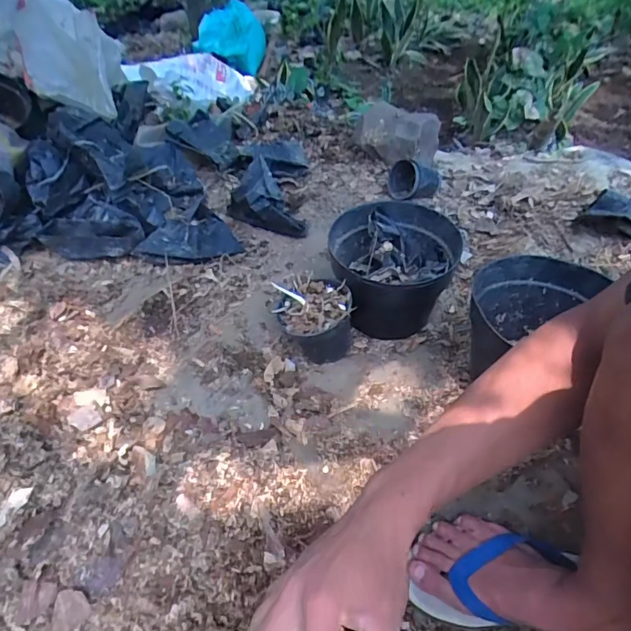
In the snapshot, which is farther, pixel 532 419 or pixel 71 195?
pixel 71 195

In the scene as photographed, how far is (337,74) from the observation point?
8.083 feet

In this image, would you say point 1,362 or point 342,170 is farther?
point 342,170

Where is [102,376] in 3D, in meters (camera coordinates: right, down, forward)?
(-0.326, 0.093, 0.721)

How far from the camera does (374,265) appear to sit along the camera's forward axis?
0.82 meters

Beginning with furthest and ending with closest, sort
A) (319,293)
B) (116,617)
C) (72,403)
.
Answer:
(319,293) > (72,403) > (116,617)

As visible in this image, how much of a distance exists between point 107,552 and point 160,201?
81.0 cm

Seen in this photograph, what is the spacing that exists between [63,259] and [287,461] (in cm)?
70.8

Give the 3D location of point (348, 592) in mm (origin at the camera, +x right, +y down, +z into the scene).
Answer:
(23, 194, 330)

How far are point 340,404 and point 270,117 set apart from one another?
1193mm

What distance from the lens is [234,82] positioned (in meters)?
2.48

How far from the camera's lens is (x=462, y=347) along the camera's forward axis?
0.80 meters

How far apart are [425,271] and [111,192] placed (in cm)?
71.6

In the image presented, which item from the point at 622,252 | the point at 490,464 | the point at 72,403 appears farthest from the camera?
the point at 622,252

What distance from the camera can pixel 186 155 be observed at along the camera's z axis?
1.27 metres

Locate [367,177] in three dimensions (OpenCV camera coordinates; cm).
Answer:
(14.1, -37.5, 127.8)

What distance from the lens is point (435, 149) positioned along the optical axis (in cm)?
130.2

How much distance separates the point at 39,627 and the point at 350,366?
504mm

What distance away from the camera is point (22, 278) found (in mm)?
972

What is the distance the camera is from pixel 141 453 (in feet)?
2.10

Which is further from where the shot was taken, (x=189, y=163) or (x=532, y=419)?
(x=189, y=163)

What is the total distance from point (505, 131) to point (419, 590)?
1.76m

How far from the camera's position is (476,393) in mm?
416
